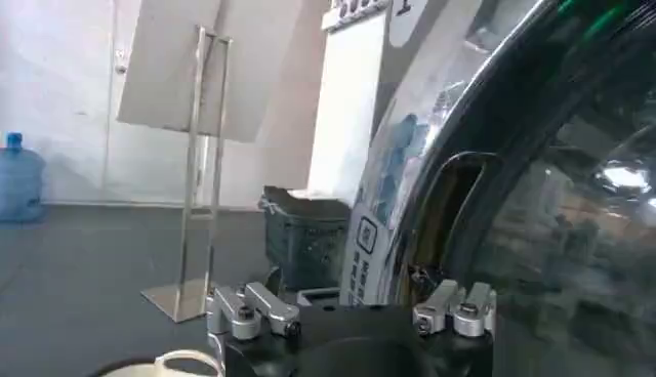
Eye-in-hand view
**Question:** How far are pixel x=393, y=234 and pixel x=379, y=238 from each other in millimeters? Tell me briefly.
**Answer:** About 14 mm.

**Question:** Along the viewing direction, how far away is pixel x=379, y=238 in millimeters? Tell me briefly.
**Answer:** Pixel x=379, y=238 sits about 226 mm away.

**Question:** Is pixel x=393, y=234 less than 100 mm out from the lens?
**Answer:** Nope

